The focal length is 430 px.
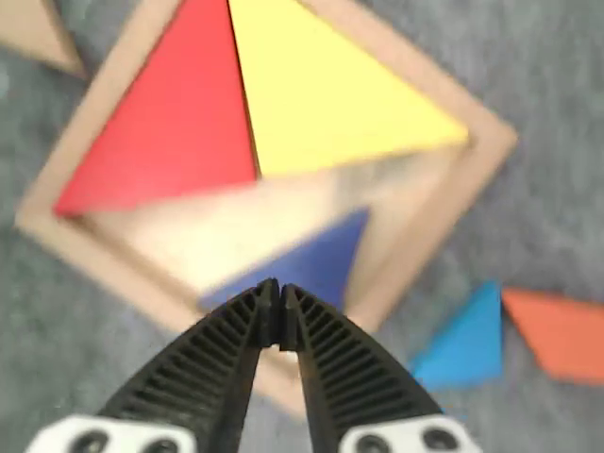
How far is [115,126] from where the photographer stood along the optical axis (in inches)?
5.58

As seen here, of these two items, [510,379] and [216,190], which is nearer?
[216,190]

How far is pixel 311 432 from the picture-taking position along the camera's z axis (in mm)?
93

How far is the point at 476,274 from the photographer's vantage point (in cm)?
15.8

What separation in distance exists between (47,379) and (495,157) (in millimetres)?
186

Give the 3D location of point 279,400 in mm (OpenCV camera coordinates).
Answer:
(-6, 65, 156)

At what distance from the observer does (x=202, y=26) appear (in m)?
0.136

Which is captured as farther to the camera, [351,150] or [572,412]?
[572,412]

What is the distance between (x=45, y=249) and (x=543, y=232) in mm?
183

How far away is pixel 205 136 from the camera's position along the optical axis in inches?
5.53

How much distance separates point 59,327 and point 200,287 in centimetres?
5.9

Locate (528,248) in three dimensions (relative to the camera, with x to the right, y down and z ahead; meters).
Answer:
(0.084, 0.010, 0.156)

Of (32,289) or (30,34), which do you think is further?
(32,289)

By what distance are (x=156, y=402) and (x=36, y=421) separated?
0.417 feet

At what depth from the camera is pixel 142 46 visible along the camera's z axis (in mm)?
137

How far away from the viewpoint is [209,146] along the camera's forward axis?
141mm

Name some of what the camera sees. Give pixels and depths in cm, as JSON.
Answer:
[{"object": "yellow triangle", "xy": [322, 94], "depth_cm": 13.9}, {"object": "red triangle", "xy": [169, 131], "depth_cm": 14.1}, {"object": "square wooden tray", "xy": [492, 147], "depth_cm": 14.3}, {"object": "light blue triangle", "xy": [464, 343], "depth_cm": 15.4}, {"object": "dark blue triangle", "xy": [316, 260], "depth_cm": 15.0}]

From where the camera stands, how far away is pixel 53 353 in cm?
16.8
